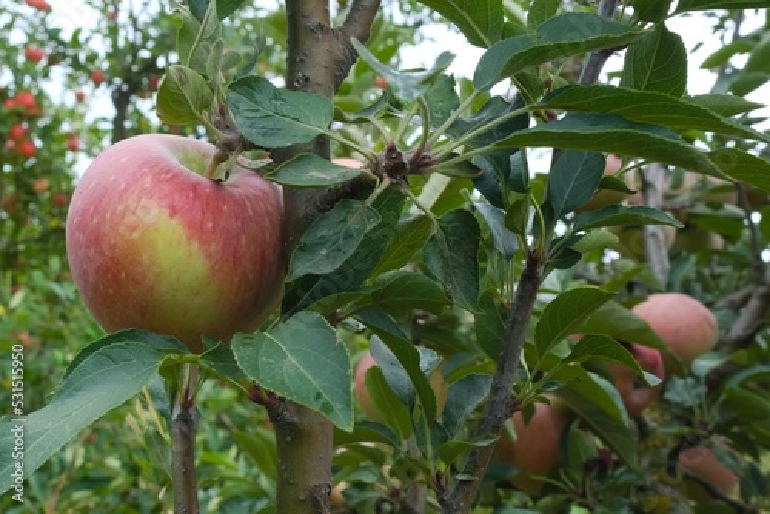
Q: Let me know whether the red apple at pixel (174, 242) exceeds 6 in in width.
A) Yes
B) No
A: B
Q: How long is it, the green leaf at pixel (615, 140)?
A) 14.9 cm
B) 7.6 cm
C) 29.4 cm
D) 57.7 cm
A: B
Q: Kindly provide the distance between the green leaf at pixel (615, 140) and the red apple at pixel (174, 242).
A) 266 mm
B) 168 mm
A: B
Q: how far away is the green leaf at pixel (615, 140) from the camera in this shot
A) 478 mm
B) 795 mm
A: A
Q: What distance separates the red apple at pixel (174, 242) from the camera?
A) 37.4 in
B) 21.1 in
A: B
